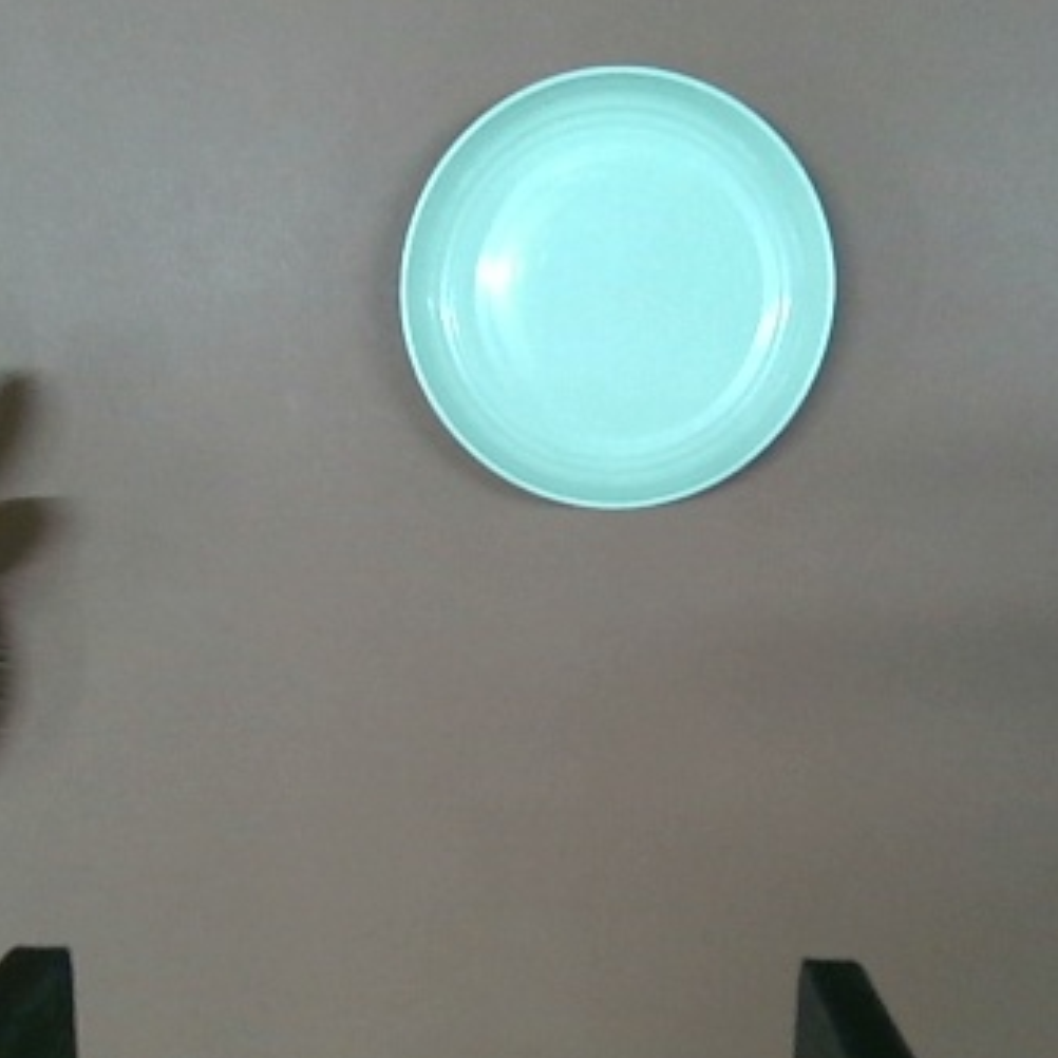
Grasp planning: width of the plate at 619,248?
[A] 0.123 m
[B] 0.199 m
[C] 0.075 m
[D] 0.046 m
[B] 0.199 m
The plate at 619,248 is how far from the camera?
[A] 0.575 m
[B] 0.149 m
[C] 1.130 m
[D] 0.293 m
[A] 0.575 m
